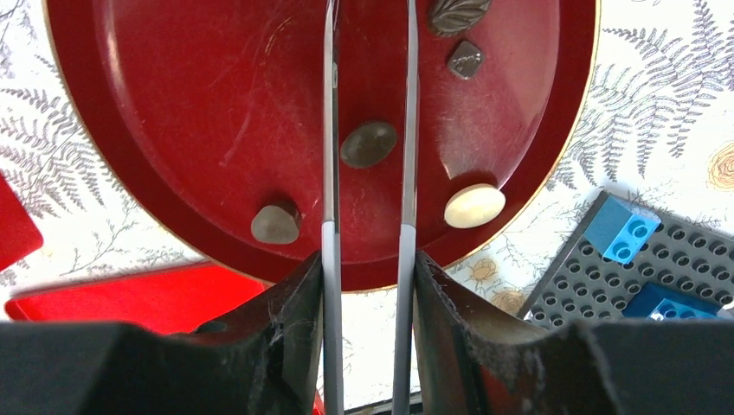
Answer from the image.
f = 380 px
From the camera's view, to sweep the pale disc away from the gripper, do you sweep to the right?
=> yes
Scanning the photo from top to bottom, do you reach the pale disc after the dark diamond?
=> yes
